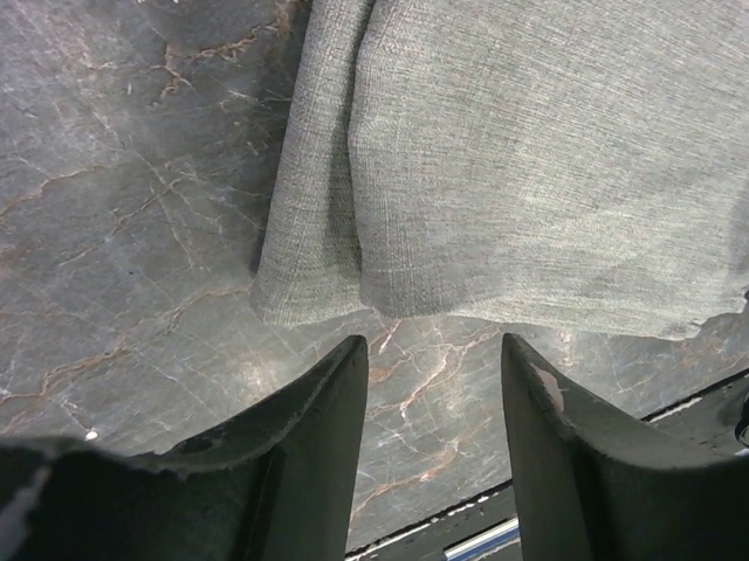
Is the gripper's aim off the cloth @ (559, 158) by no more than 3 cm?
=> No.
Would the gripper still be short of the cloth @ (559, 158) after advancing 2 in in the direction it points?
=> Yes.
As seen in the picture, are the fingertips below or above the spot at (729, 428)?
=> Above.
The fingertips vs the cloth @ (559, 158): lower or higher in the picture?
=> Lower.
